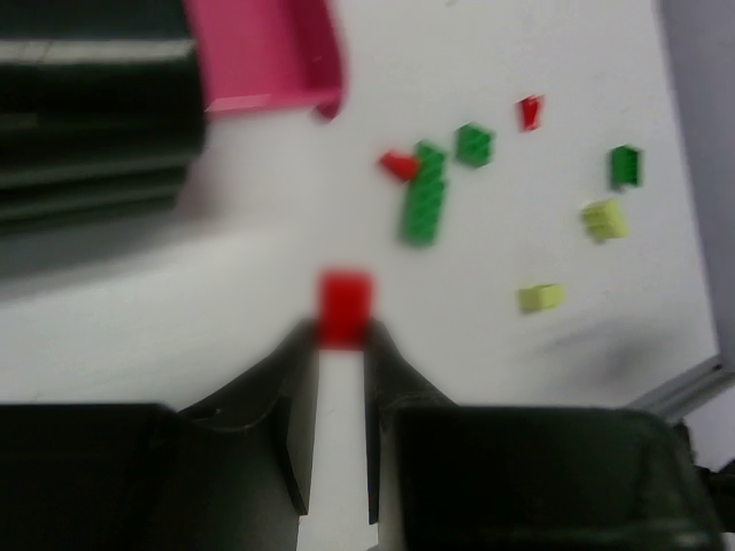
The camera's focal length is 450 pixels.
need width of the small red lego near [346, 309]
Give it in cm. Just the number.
1.6

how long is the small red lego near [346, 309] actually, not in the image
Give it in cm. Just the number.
2.5

